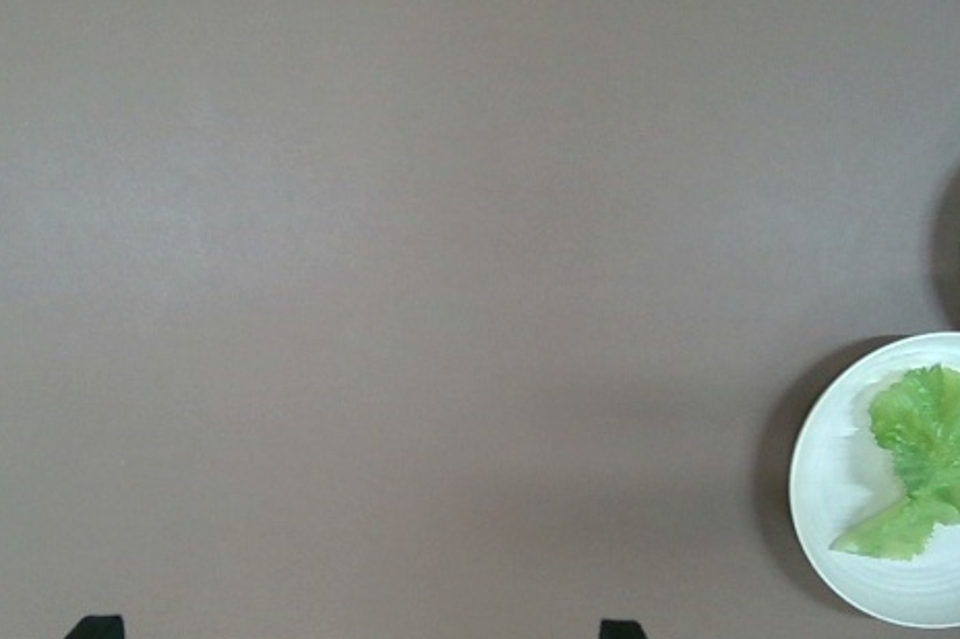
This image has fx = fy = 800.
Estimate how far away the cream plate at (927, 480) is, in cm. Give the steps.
Actual span: about 22.6 cm
Edges: (927, 333), (927, 627)
Span in the image = 627 - 333 = 294 px
Distance from the camera = focal length * actual span / span in the image = 800 * 22.6 / 294 = 61.5 cm
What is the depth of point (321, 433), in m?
0.627
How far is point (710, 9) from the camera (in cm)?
59.4
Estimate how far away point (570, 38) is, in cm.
59.7
